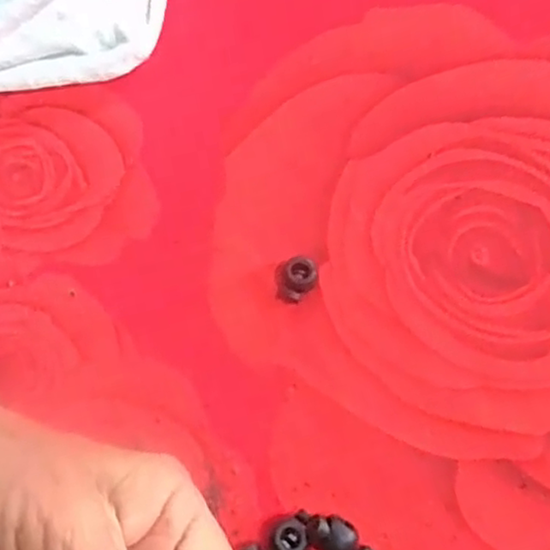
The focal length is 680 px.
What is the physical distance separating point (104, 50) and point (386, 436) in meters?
0.219

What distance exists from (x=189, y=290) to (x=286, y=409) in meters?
0.065

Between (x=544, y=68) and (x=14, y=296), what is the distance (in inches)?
10.52

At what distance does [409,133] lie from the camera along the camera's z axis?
321mm

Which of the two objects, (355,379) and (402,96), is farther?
(402,96)

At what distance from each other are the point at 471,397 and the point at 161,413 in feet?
0.419

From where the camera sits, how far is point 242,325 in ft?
0.946

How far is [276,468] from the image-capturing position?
27.0 cm

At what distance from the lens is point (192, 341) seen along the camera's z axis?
28.8cm

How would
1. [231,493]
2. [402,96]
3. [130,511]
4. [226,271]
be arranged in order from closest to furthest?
[130,511] < [231,493] < [226,271] < [402,96]

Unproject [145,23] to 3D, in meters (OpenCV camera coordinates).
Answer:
(-0.062, -0.120, 0.331)

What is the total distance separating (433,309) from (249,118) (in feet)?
0.407

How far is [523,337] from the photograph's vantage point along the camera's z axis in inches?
11.27

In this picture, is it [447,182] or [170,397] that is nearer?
[170,397]

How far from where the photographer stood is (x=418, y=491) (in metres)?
0.265

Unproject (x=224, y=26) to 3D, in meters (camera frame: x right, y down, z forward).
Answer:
(-0.025, -0.123, 0.342)

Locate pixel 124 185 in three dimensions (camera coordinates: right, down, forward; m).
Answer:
(-0.068, -0.040, 0.312)

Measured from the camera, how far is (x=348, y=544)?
250 millimetres

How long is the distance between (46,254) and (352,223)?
13.4cm

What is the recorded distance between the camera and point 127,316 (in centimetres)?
29.2

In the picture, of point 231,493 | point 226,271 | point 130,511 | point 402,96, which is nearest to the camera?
point 130,511

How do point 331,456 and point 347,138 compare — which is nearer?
point 331,456

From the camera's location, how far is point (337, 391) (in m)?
0.279
